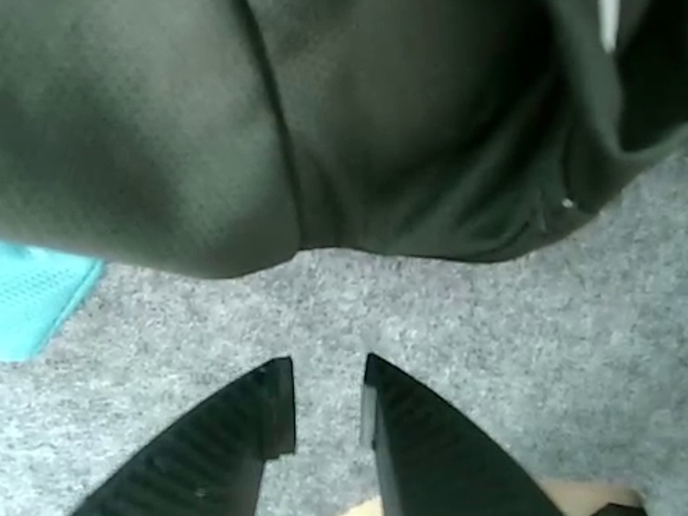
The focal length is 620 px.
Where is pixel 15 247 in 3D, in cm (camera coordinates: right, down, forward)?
(-6.7, -0.2, 12.7)

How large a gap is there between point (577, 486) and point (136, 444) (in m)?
0.14

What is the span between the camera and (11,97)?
7.4 centimetres

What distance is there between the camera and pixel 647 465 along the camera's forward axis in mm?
192

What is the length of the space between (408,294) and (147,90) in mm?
97

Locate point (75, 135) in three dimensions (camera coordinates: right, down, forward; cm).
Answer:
(-3.4, -1.6, 7.9)

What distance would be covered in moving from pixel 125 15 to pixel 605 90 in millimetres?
57

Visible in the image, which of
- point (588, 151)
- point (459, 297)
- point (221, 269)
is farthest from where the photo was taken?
point (459, 297)

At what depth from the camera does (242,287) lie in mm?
161

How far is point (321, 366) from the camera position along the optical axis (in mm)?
172

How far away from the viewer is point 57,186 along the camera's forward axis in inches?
3.08

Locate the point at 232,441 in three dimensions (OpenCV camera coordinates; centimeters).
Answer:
(-1.9, 3.1, 10.4)

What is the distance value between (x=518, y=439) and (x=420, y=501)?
0.10 metres

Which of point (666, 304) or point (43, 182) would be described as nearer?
point (43, 182)

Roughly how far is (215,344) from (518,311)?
0.267 ft

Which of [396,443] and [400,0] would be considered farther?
[396,443]

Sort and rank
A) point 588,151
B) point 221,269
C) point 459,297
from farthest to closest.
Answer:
point 459,297 > point 221,269 > point 588,151

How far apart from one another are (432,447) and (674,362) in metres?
0.11

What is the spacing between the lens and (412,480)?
0.10 meters

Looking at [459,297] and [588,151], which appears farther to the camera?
[459,297]

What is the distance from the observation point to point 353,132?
0.10m

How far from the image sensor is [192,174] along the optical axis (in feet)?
0.30

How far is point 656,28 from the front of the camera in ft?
0.28
